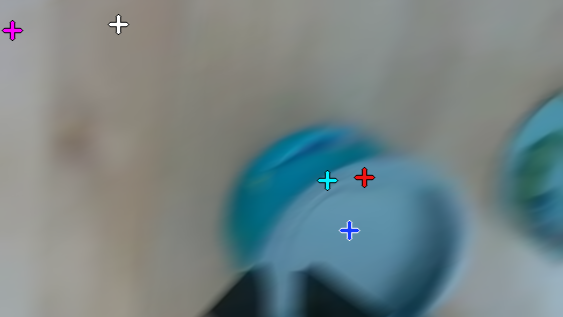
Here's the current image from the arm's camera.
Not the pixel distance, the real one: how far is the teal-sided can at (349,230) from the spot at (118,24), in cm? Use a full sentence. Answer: The estimated distance from the spot at (118,24) to the teal-sided can at (349,230) is 17.8 cm.
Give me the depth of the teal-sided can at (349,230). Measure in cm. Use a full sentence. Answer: The z-distance from the camera to the teal-sided can at (349,230) is 14.8 cm.
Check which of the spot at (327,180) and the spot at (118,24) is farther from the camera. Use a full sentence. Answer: Given the spot at (327,180) and the spot at (118,24), the farther one from the lens is the spot at (118,24).
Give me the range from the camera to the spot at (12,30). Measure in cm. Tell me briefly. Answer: The depth at the spot at (12,30) is 23.9 cm.
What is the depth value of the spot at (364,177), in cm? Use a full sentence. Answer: The range from the camera to the spot at (364,177) is 14.0 cm.
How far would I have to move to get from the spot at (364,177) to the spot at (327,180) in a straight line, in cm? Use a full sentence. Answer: Going straight from the spot at (364,177) to the spot at (327,180) covers 1.3 cm.
